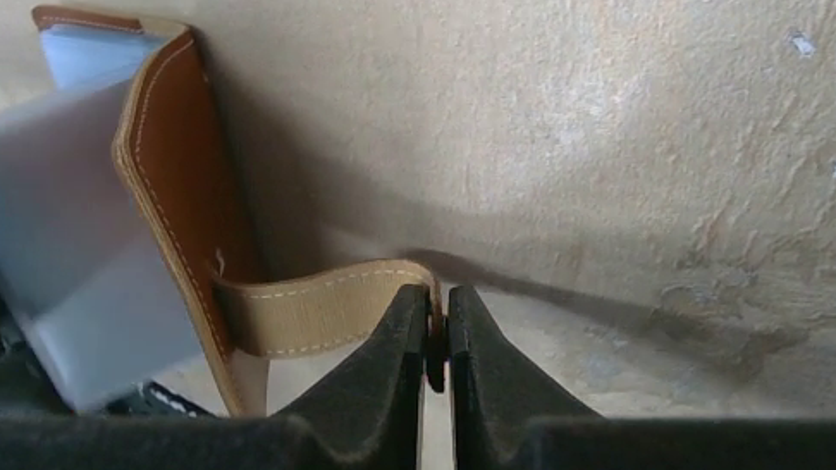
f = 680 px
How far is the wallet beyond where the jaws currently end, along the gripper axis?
1.1 in
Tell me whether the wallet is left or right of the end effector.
left
